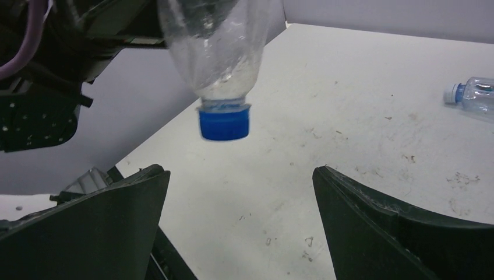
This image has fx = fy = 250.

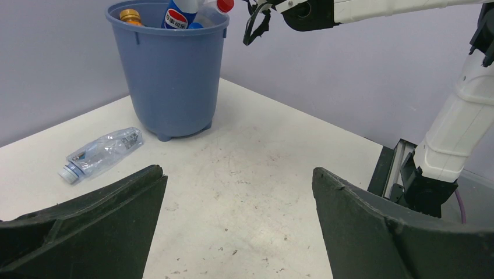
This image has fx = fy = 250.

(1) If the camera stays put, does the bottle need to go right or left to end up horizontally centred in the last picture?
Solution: right
